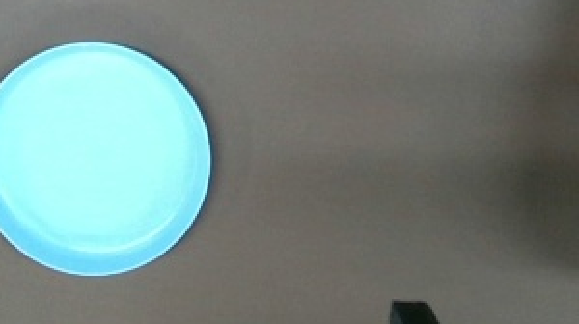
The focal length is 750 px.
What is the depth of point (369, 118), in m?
0.602
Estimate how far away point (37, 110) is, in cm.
59.8
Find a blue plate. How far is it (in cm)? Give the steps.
Pixel: (89, 149)
Edge pixels: (91, 43), (91, 274)
Size in pixels = 274 − 43 = 231 px
Actual size ≈ 18.5 cm
Depth = focal length × actual size / size in pixels = 750 × 18.5 / 231 = 60.1 cm
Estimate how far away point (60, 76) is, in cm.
59.5
